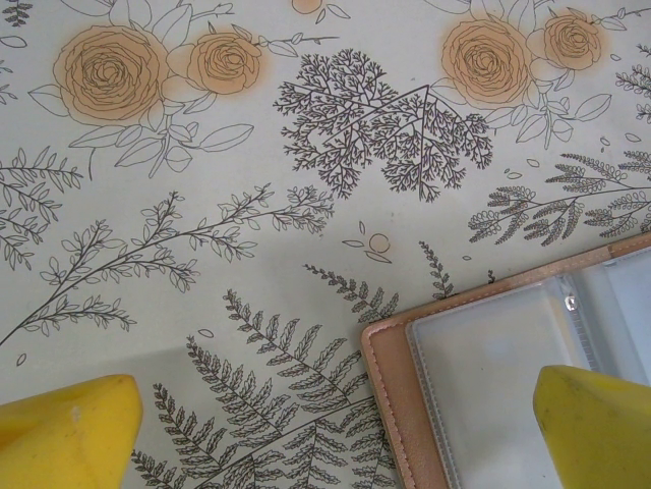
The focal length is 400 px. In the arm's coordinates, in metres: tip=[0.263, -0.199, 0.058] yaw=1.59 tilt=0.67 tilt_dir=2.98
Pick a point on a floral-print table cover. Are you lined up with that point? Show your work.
Floral-print table cover: pixel (204, 256)
Spot straight below the gripper: (318, 371)
Error right in the image ≈ -0.039 m
Error up in the image ≈ 0.040 m
Image right, in the arm's axes = (cos(yaw), sin(yaw)) = (cos(1.59), sin(1.59)) = (-0.019, 1.000)
Image up, in the arm's axes = (-sin(yaw), cos(yaw)) = (-1.000, -0.019)
Move = error right × image right + error up × image up = -0.039 × (-0.019, 1.000) + 0.040 × (-1.000, -0.019) = (-0.039, -0.040) m
New position = tip + move = (0.263, -0.199) + (-0.039, -0.040) = (0.224, -0.239) m
Length of the move = √((-0.039)² + (-0.040)²) = 0.056 m
Lined up (within 0.02 m)? 0.056 ≥ 0.02, so no
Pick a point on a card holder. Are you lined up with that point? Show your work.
Card holder: pixel (488, 398)
Spot straight below the gripper: (318, 371)
Error right in the image ≈ 0.059 m
Error up in the image ≈ -0.010 m
Image right, in the arm's axes = (cos(yaw), sin(yaw)) = (cos(1.59), sin(1.59)) = (-0.019, 1.000)
Image up, in the arm's axes = (-sin(yaw), cos(yaw)) = (-1.000, -0.019)
Move = error right × image right + error up × image up = 0.059 × (-0.019, 1.000) + (-0.010) × (-1.000, -0.019) = (0.009, 0.059) m
New position = tip + move = (0.263, -0.199) + (0.009, 0.059) = (0.272, -0.140) m
Length of the move = √(0.009² + 0.059²) = 0.060 m
Lined up (within 0.02 m)? 0.060 ≥ 0.02, so no
